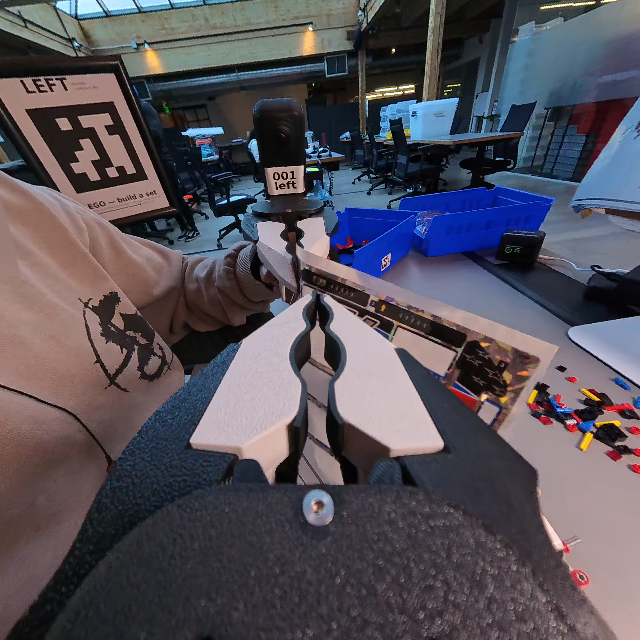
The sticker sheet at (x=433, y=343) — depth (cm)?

About 14.4cm.

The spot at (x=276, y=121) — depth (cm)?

About 23.0cm.

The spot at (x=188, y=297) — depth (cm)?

About 42.8cm.

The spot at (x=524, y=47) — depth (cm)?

About 421.2cm.

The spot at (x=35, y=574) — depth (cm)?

About 18.0cm.

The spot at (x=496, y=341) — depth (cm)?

About 12.8cm.

